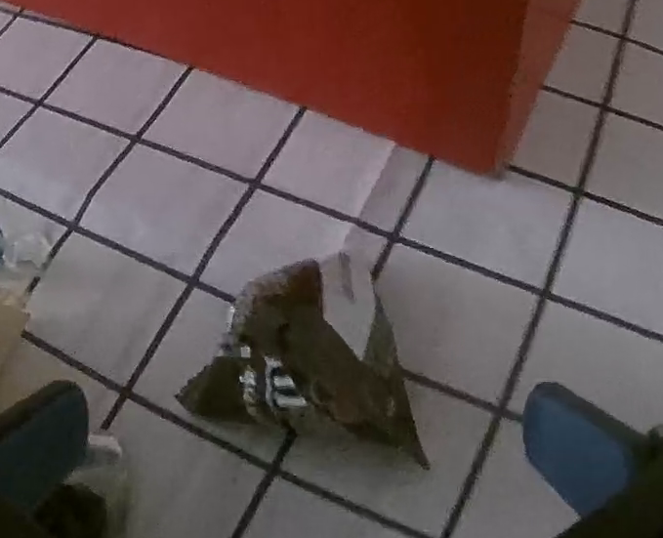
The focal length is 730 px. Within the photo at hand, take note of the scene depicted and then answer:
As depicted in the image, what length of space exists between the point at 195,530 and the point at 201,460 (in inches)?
0.75

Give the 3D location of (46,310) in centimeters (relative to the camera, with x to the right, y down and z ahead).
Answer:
(-8.6, 1.3, 20.9)

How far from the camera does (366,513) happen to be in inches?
6.92

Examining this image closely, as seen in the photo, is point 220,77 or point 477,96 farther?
point 220,77

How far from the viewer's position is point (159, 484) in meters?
0.181

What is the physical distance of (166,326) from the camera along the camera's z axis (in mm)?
204

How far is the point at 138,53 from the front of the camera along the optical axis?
25.8cm

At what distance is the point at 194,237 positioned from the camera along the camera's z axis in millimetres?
217

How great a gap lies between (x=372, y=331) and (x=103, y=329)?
8.1cm

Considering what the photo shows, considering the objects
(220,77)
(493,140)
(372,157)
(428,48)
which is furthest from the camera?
(220,77)

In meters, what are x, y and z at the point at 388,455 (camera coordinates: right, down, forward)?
(0.015, 0.048, 0.183)

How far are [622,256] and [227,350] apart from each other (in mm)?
117

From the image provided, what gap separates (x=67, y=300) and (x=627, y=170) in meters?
0.179

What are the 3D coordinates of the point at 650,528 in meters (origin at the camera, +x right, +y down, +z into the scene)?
(0.034, 0.028, 0.068)

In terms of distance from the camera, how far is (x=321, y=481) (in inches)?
7.09

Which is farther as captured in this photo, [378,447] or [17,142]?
[17,142]

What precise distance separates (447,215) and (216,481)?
10.2 centimetres

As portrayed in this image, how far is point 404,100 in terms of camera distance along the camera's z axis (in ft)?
0.676

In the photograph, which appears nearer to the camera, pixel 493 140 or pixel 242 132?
pixel 493 140

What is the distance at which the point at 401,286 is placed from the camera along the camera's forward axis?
0.674 ft

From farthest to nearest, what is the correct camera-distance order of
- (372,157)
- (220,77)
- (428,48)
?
1. (220,77)
2. (372,157)
3. (428,48)

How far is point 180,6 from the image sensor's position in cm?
21.9

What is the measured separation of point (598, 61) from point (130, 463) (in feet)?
0.669
